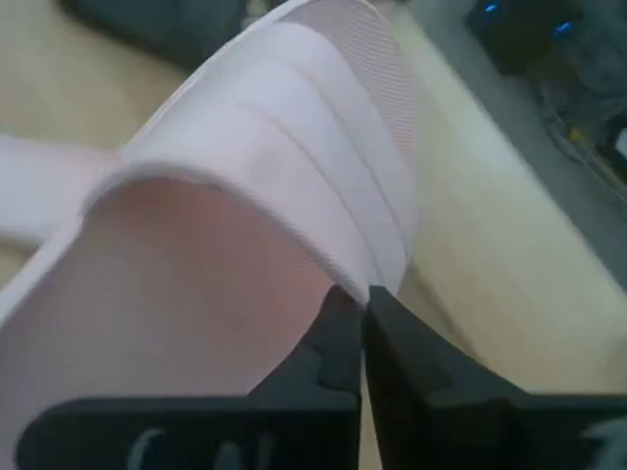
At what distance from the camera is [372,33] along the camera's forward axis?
165mm

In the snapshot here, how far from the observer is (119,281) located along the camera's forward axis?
0.429ft

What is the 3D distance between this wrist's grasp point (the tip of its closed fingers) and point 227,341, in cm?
5.7

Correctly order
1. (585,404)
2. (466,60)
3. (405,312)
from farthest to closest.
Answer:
(466,60) > (405,312) > (585,404)

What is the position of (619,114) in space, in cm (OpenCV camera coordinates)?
(211.1, -83.2, 282.5)

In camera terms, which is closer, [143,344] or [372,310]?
[372,310]

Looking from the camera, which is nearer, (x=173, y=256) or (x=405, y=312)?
(x=405, y=312)

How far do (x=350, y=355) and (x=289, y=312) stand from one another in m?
0.078

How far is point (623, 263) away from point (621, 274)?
104 millimetres

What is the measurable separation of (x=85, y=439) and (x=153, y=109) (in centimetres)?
44.2

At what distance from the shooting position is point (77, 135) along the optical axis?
0.385m

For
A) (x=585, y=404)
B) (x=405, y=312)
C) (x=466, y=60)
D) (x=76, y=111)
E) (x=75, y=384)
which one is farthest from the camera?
(x=466, y=60)

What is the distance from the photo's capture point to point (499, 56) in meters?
2.608

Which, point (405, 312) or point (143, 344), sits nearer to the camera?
point (405, 312)

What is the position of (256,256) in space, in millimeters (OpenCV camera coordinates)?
(-19, 7, 145)

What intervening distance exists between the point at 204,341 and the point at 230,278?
0.073ft

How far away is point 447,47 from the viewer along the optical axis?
8.080 feet

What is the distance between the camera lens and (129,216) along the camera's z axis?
13.1 cm

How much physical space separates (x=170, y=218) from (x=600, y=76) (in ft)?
10.749

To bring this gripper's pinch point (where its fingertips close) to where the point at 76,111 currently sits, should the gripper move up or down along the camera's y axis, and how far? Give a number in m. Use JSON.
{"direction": "up", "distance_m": 0.132}

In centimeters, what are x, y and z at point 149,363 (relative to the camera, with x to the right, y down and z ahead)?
(-5.1, 4.1, 13.5)

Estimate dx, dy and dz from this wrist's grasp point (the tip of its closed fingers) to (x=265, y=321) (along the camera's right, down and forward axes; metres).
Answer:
(-0.030, 0.011, 0.035)

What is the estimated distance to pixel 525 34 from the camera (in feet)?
8.063

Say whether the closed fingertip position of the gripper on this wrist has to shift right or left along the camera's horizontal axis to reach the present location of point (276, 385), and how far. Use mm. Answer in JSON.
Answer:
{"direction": "left", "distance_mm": 19}

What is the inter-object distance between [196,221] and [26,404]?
69 millimetres

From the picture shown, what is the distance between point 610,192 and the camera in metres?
2.568

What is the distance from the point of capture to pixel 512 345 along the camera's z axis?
309 millimetres
